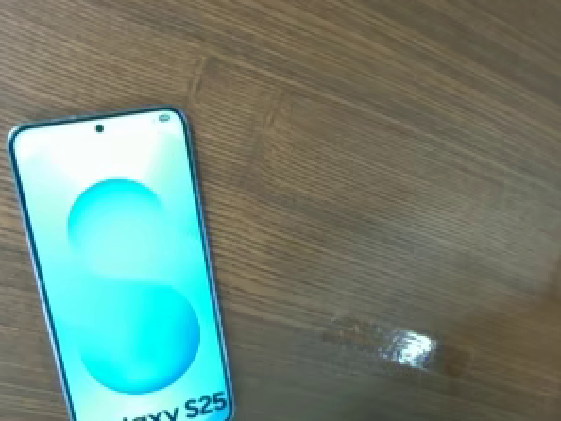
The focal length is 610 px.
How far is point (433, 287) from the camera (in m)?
0.32
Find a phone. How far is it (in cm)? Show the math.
Position in the image: (106, 165)
Opposite edges: (41, 296), (209, 260)
Apparent size = sqrt((209 - 41)^2 + (296 - 260)^2) = 172 px
True size ≈ 7.0 cm
Depth = focal length * true size / apparent size = 610 * 7.0 / 172 = 24.8 cm
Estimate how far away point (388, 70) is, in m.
0.29
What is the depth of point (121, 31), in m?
0.25
